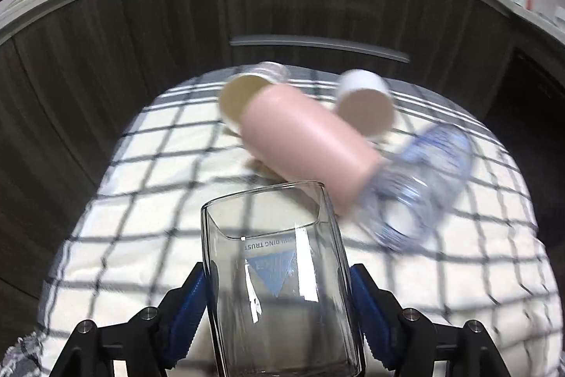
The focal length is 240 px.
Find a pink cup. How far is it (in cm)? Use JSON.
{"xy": [287, 130], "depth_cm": 17.0}
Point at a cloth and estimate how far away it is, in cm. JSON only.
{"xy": [133, 244], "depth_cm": 17.7}
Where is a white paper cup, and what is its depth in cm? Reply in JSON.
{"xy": [365, 105], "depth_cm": 21.1}
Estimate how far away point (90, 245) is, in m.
0.174
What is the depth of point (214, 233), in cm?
10.7
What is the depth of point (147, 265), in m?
0.167
